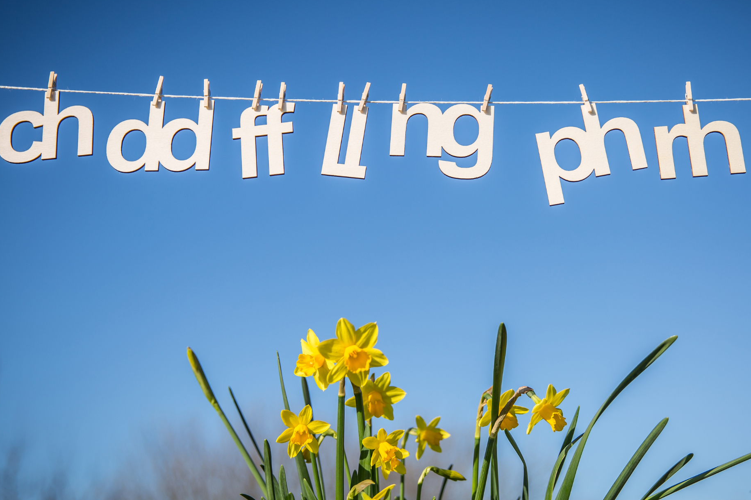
measured depth of the green flower stem at (223, 418): 56.4 centimetres.
Euclidean the green leaf at (575, 459)–the green flower stem at (223, 418): 28.6 centimetres.
camera-to-green leaf at (575, 459) distance: 53.3 centimetres.
point (351, 357) distance from viewpoint: 48.7 centimetres.
